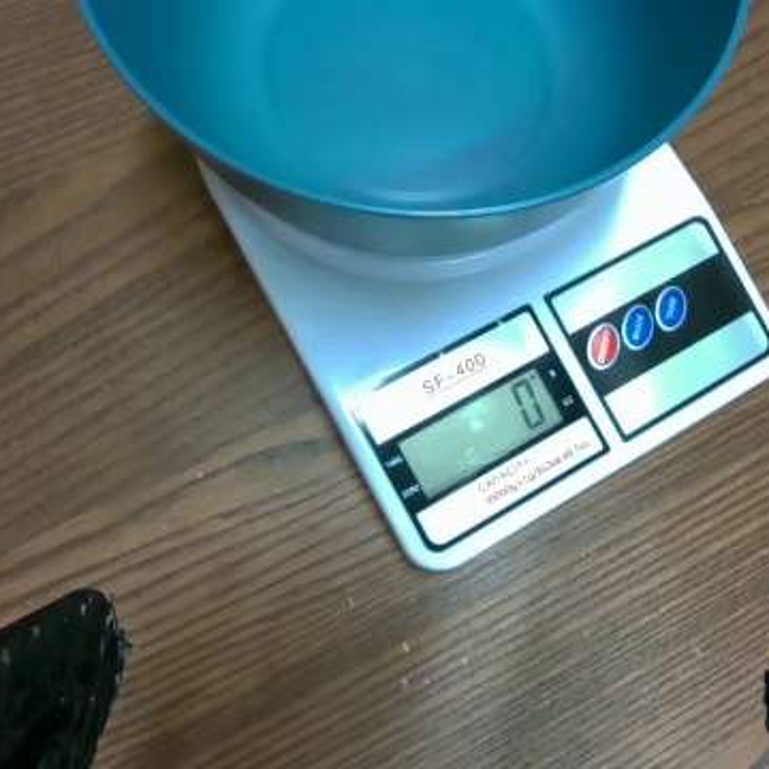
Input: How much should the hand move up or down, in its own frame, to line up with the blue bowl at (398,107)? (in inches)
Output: 2.1 in up
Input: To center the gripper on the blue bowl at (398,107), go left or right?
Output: left
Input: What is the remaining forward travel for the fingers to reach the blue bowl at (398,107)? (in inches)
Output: 6.7 in
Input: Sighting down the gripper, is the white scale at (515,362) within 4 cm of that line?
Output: yes
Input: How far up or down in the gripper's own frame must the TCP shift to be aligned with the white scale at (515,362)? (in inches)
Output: 0.8 in down
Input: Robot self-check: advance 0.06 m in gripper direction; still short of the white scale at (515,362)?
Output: yes
